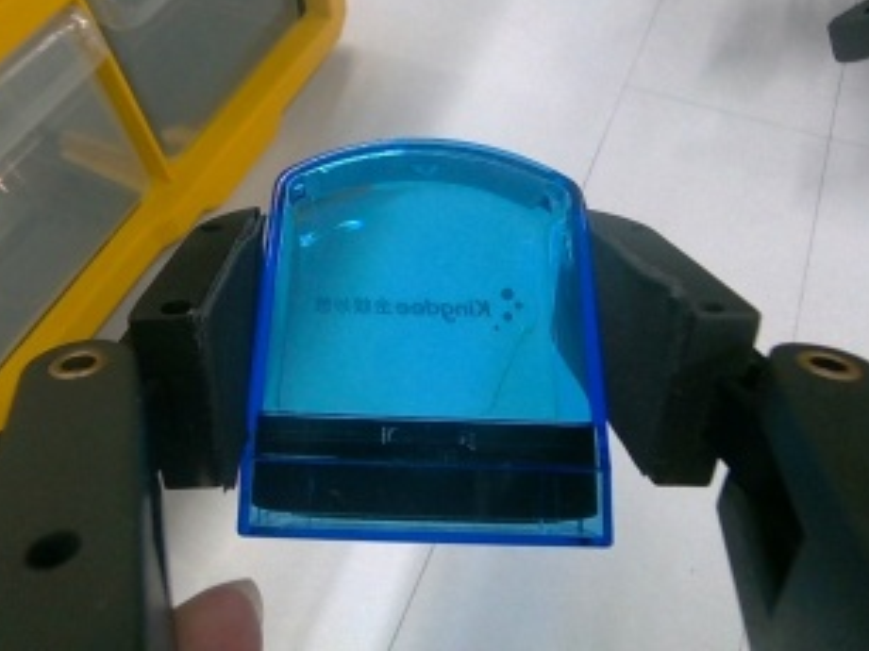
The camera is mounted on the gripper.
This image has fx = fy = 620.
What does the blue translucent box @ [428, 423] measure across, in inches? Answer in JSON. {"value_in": 2.0}
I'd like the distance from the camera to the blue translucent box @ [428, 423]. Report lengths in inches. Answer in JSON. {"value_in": 3.5}
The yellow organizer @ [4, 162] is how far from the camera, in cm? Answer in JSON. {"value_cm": 18.6}
